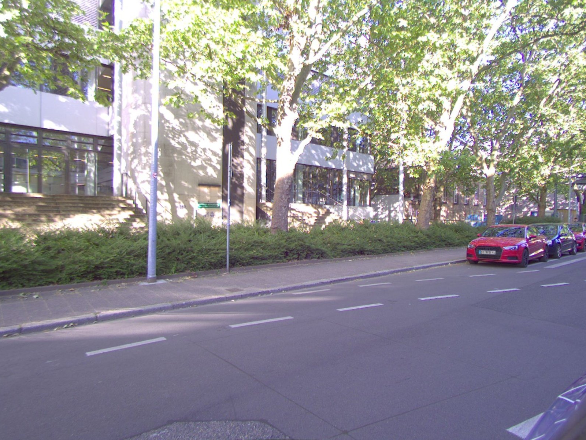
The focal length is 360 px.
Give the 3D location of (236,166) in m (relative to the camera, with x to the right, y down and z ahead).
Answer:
(-2.99, -2.72, 18.98)

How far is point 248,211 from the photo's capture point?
19.6 m

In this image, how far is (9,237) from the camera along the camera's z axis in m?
7.10

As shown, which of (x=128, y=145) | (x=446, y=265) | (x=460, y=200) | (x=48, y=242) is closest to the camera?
(x=48, y=242)

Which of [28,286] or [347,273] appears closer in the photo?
[28,286]

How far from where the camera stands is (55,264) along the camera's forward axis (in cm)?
708

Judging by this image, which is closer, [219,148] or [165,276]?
[165,276]

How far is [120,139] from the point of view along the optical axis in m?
16.0

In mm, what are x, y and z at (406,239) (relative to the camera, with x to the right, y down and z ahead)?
(4754, 808, 15494)

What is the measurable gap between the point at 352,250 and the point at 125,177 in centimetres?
1083

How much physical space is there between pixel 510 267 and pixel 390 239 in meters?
4.14

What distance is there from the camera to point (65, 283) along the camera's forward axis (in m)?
7.00

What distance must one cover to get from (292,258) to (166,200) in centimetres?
820

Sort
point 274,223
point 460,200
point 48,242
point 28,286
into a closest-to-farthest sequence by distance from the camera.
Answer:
point 28,286, point 48,242, point 274,223, point 460,200

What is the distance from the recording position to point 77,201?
14108mm

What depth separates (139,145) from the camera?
16.2 metres

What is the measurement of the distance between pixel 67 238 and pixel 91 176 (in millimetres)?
13542

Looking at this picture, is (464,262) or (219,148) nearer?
(464,262)

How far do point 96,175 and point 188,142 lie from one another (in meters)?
6.52

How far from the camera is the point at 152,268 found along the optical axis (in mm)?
7831

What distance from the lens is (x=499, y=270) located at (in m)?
11.3

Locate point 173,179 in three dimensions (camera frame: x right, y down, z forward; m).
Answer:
(-5.54, -1.80, 16.62)

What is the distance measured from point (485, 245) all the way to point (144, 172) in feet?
46.3
